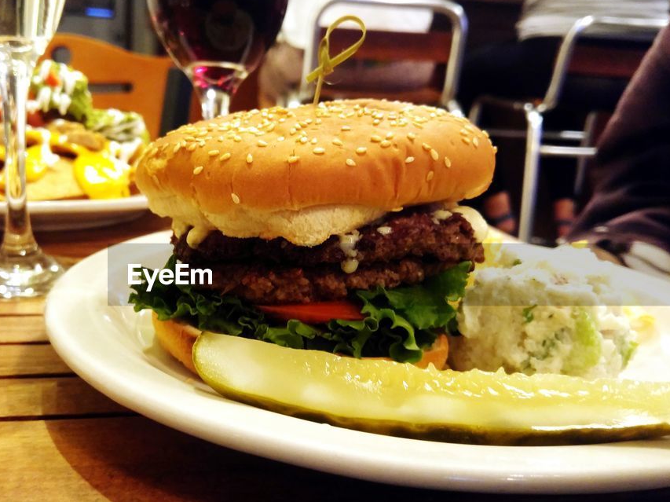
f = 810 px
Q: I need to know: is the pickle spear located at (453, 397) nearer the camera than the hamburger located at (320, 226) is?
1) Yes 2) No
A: 1
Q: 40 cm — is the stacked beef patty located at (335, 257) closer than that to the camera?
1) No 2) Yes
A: 2
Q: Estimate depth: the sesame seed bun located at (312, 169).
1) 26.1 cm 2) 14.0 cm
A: 1
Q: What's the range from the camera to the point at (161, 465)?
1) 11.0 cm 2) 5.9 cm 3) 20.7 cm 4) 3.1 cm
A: 3
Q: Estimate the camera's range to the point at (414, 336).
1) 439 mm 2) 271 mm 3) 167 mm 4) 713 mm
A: 2
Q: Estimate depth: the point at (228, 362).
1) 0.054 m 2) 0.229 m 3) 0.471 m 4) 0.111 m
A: 2
